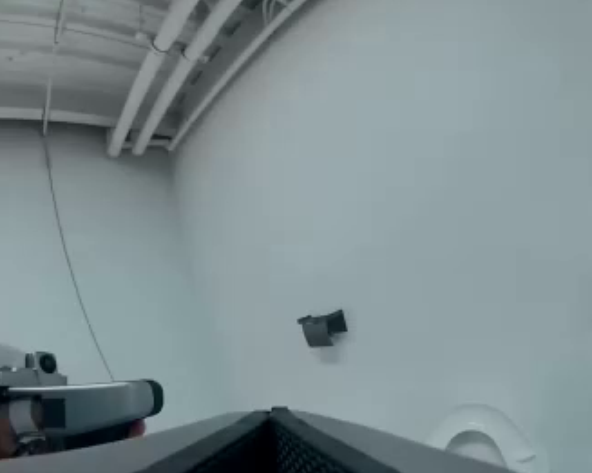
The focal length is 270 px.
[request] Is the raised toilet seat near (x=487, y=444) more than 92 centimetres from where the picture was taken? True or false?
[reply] false
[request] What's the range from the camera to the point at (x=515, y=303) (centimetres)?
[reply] 69.8
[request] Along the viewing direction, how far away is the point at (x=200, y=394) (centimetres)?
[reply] 154.7
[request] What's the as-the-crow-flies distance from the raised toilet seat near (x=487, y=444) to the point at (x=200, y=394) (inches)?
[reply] 64.5
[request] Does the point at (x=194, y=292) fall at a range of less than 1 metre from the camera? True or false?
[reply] false
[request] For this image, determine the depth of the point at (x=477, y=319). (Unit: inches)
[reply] 30.3
